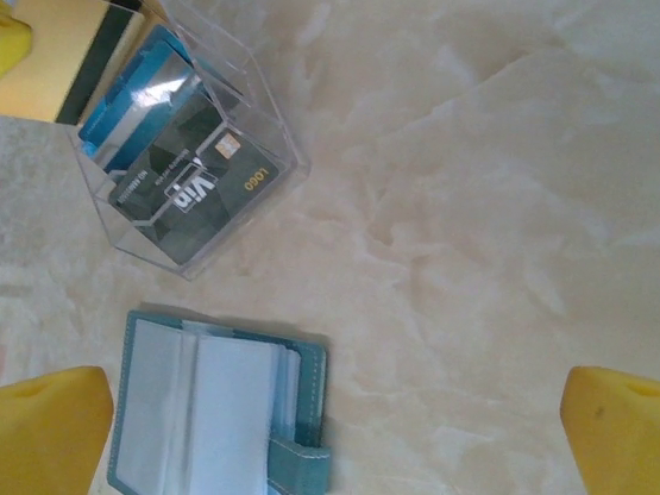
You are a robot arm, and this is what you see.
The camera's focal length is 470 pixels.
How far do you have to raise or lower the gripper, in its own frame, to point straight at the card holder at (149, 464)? down: 6.6 in
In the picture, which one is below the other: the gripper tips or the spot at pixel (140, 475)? the spot at pixel (140, 475)
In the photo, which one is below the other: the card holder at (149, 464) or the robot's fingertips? the card holder at (149, 464)
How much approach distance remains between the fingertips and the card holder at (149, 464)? approximately 4.1 in
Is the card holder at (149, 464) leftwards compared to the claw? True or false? true
